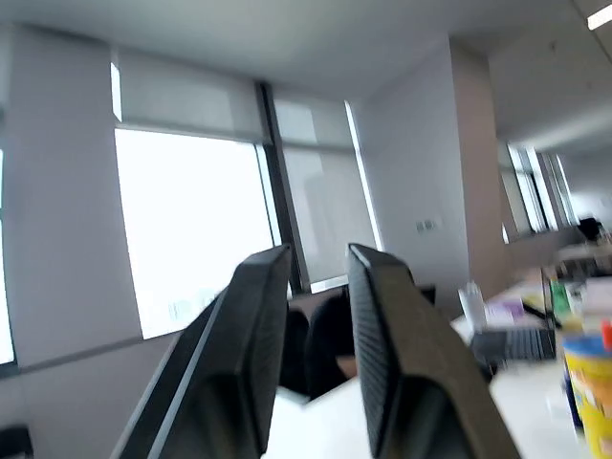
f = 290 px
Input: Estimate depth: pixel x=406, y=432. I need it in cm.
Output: Roughly 6.4 cm.
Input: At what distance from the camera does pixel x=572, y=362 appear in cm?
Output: Roughly 43.3 cm.
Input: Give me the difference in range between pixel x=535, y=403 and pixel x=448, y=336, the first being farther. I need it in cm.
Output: Roughly 56.8 cm.
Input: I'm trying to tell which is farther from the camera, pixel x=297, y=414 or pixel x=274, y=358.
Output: Pixel x=297, y=414.
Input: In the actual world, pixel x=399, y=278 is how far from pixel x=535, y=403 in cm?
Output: Roughly 80.5 cm.
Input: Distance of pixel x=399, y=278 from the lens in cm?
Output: Roughly 7.4 cm.
